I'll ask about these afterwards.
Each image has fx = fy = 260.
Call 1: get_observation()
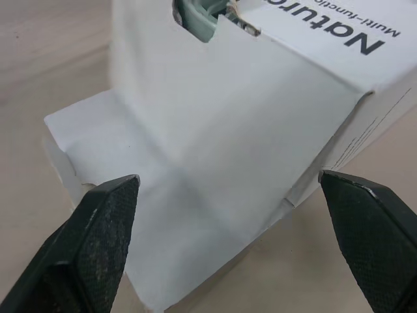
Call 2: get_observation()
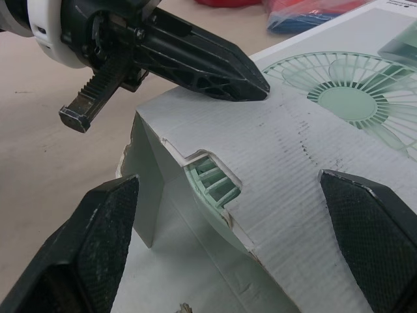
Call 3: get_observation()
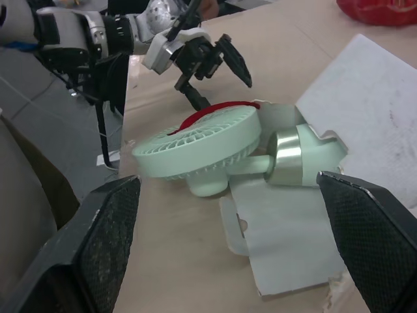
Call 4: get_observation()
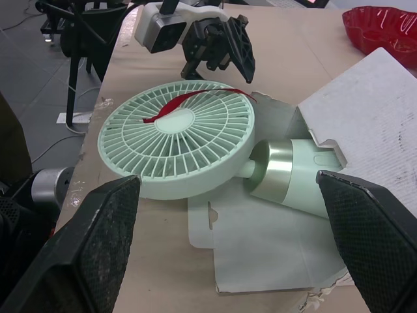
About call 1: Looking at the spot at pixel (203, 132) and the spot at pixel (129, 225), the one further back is the spot at pixel (203, 132).
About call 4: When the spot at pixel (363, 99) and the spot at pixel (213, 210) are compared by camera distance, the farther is the spot at pixel (213, 210).
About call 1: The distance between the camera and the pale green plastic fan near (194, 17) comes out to 106 millimeters.
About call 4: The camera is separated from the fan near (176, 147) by 219 millimeters.
